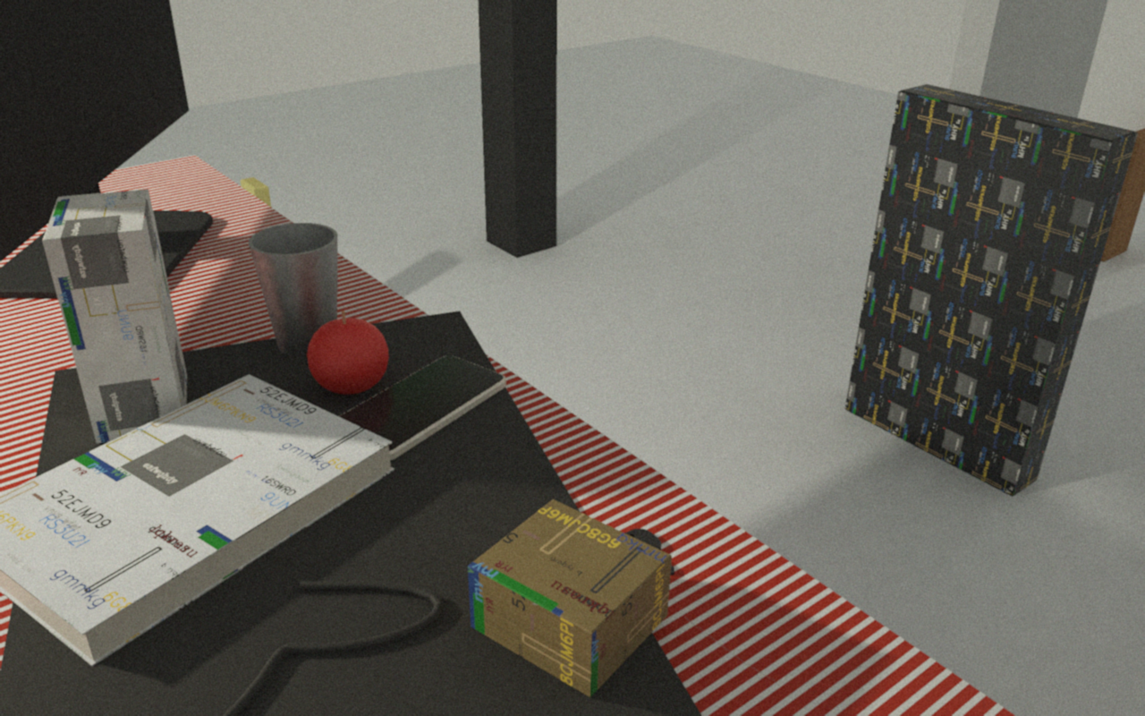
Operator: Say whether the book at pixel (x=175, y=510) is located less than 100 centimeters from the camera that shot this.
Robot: Yes.
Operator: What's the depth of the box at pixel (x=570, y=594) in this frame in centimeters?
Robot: 53.3
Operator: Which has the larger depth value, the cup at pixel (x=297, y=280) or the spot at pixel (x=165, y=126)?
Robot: spot at pixel (x=165, y=126)
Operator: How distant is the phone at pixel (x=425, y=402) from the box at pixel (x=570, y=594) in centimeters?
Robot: 28.7
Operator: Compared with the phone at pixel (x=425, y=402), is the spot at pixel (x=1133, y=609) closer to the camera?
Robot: No.
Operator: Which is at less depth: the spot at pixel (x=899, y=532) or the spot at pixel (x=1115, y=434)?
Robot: spot at pixel (x=899, y=532)
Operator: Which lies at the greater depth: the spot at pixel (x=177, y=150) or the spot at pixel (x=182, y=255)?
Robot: spot at pixel (x=177, y=150)
